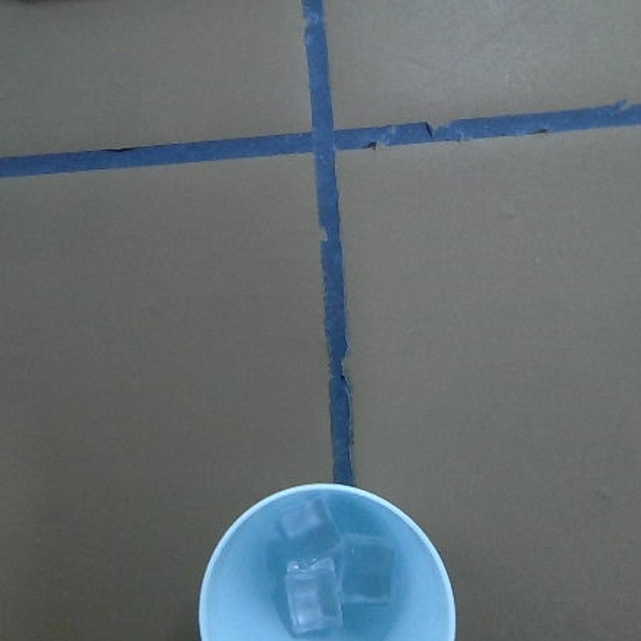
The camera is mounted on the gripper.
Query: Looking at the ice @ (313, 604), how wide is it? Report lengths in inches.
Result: 0.8 in
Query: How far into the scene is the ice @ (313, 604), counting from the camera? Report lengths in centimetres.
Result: 27.6 cm
